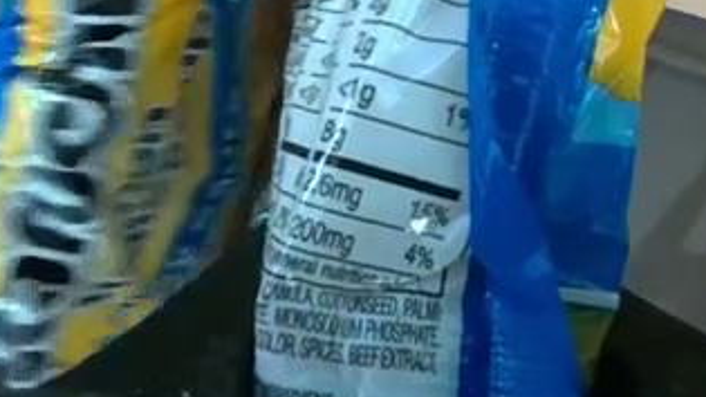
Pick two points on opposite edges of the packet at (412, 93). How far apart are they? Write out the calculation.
True size ≈ 3.6 cm
Edges: (287, 69), (635, 138)
Size in pixels = √((635 - 287)² + (138 - 69)²) = 355 px
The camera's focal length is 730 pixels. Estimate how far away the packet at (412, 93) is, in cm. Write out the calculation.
Depth = focal length × true size / size in pixels = 730 × 3.6 / 355 = 7.4 cm
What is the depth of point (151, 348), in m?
0.07
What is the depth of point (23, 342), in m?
0.11
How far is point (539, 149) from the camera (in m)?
0.07
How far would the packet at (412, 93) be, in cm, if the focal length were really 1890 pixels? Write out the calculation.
Depth = focal length × true size / size in pixels = 1890 × 3.6 / 355 = 19.2 cm
